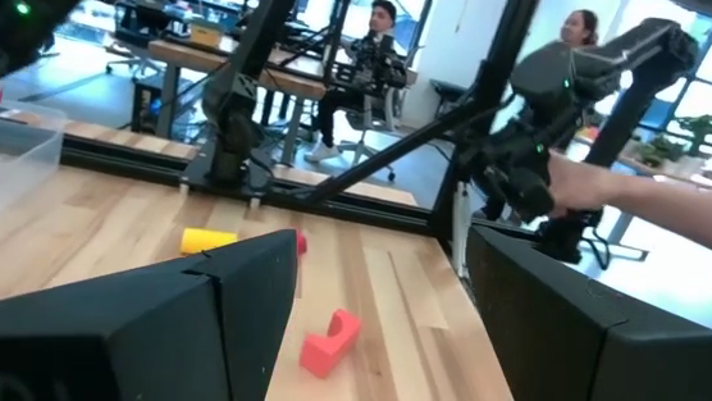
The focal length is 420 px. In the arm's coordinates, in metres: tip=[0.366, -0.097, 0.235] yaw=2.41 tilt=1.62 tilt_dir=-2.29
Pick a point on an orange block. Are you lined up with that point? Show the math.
Orange block: at (327, 349)
Spot straight below the gripper: below the image
Gap right in the image ≈ 0.034 m
Gap up in the image ≈ 0.206 m
Image right, in the arm's axes = (cos(yaw), sin(yaw)) = (cos(2.41), sin(2.41)) = (-0.744, 0.668)
Image up, in the arm's axes = (-sin(yaw), cos(yaw)) = (-0.668, -0.744)
Move = gap right × image right + gap up × image up = 0.034 × (-0.744, 0.668) + 0.206 × (-0.668, -0.744) = (-0.163, -0.131) m
Target = tip + move = (0.366, -0.097) + (-0.163, -0.131) = (0.203, -0.228) m
Distance to move = √((-0.163)² + (-0.131)²) = 0.209 m
Lined up (within 0.02 m)? 0.209 ≥ 0.02, so no
